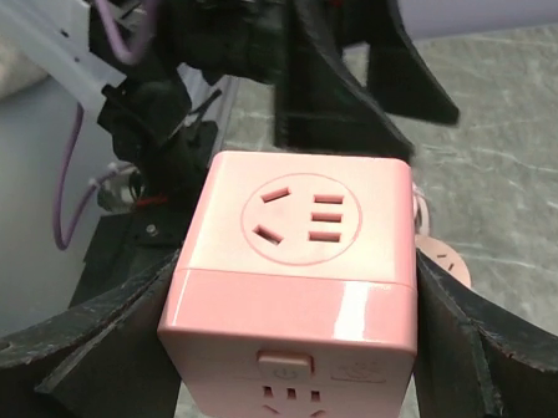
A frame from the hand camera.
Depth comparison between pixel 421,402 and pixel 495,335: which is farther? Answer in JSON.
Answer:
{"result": "pixel 421,402"}
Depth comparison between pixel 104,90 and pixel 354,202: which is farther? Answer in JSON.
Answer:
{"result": "pixel 104,90"}
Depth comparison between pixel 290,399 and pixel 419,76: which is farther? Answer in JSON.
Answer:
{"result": "pixel 419,76"}
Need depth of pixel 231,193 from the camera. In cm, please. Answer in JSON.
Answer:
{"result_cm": 13.4}
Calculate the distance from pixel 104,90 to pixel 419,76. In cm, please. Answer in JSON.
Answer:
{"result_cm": 29.1}
